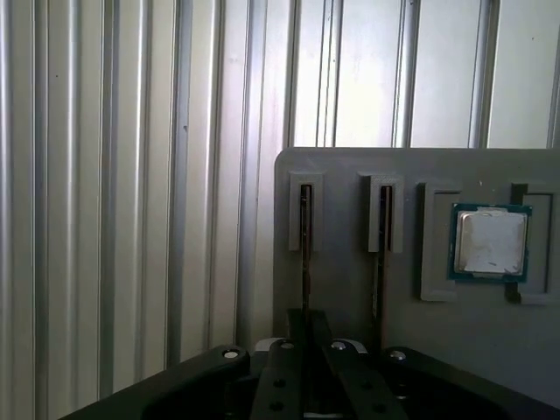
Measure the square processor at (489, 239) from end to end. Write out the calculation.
Real size ≈ 3.6 cm
Opposite edges: (487, 280), (492, 205)
Size in the image = √((492 − 487)² + (280 − 205)²) = 75 px
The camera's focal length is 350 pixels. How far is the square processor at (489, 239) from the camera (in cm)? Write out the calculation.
Distance = focal length × real size / size in the image = 350 × 3.6 / 75 = 16.8 cm
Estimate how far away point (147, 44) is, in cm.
18.5
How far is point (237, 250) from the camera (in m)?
0.189
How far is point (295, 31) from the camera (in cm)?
18.0
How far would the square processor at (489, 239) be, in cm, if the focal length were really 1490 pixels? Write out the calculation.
Distance = focal length × real size / size in the image = 1490 × 3.6 / 75 = 71.5 cm
